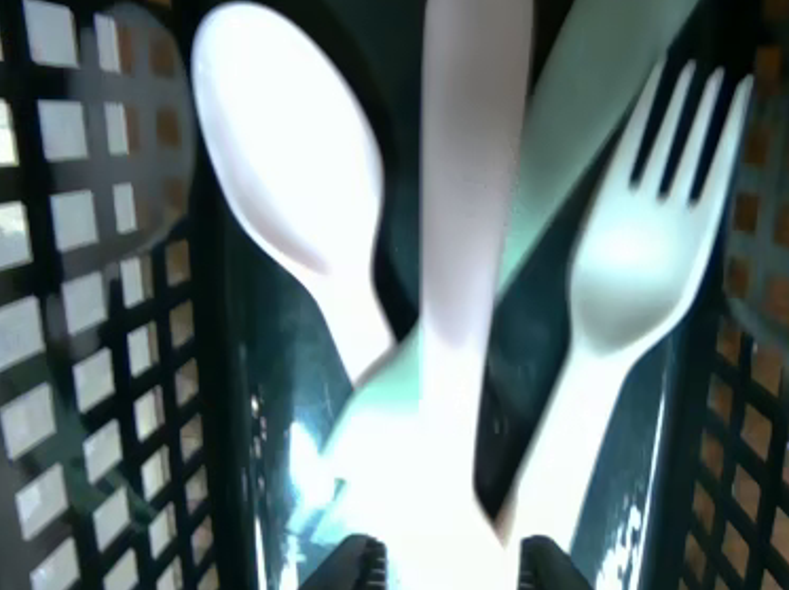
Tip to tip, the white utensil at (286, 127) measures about 0.07 meters.
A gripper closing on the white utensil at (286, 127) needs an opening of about 0.03 meters.
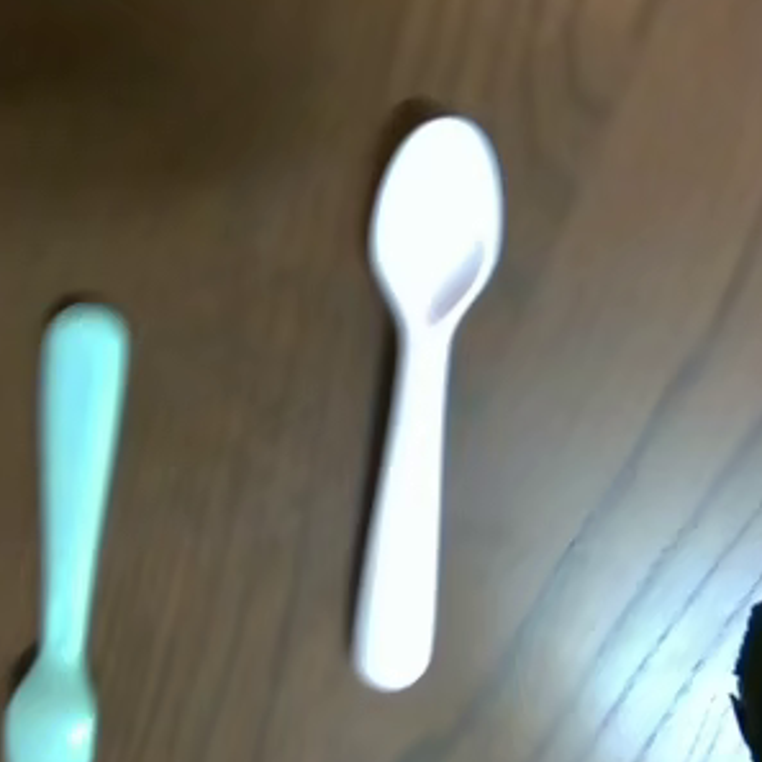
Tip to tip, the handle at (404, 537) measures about 0.10 meters.
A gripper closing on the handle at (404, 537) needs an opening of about 0.02 meters.
